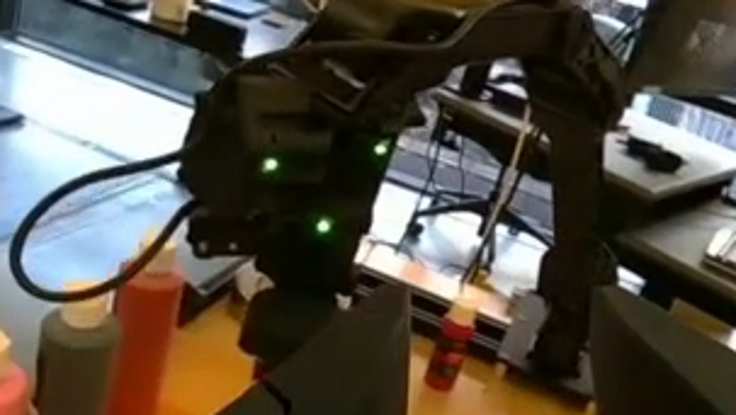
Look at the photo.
Query: Is the grey bottle at x=78, y=374 less than 100 centimetres away from where the picture was taken? (yes/no)
Result: yes
Query: So how far away from us is pixel x=142, y=107 in this picture, in centimetres?
Result: about 385.4 centimetres
Query: How far back from the lens is pixel x=321, y=127, in centimetres?
Result: about 46.9 centimetres
Query: Would you say pixel x=661, y=47 sits under 90 centimetres away from the camera? (yes/no)
Result: no
Query: Distance of pixel x=712, y=302 from the lens, in centimetres?
Result: about 113.6 centimetres
Query: Please estimate how far pixel x=661, y=47 lies from pixel x=142, y=107. Answer in centimetres.
Result: about 306.0 centimetres
